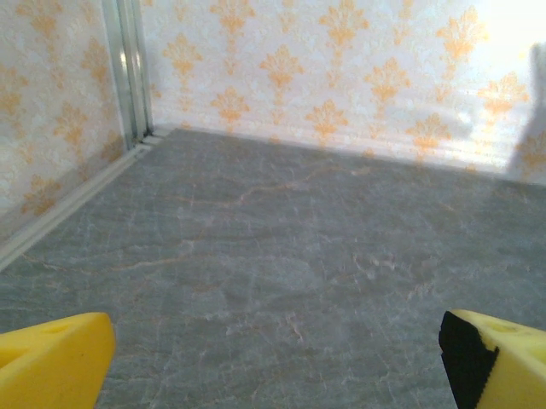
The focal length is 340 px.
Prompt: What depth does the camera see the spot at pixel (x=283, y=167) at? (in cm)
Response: 43.0 centimeters.

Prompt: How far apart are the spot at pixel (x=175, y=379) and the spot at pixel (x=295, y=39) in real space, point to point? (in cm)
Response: Close to 40.6 centimeters.

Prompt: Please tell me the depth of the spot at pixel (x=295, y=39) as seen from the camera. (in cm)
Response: That's 43.2 centimeters.

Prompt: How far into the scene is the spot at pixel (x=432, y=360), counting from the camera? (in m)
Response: Roughly 0.217 meters.

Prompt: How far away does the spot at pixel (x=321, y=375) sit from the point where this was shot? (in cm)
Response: Somewhere near 20.5 centimeters.

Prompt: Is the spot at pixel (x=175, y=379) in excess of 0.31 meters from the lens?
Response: no

